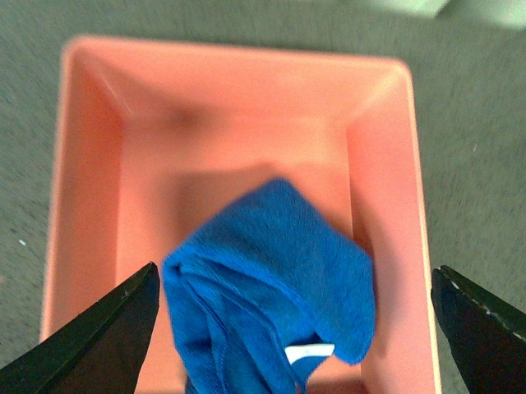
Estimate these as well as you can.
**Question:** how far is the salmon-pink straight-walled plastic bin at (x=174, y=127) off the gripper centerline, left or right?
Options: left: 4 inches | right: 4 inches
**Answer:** left: 4 inches

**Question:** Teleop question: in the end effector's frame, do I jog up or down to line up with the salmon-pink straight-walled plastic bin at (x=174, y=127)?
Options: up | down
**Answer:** down

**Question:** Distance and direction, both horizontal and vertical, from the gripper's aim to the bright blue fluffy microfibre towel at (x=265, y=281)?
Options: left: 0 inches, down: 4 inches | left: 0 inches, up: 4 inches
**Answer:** left: 0 inches, down: 4 inches

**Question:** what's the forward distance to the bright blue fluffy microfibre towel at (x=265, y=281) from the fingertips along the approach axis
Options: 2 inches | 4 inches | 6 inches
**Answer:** 4 inches

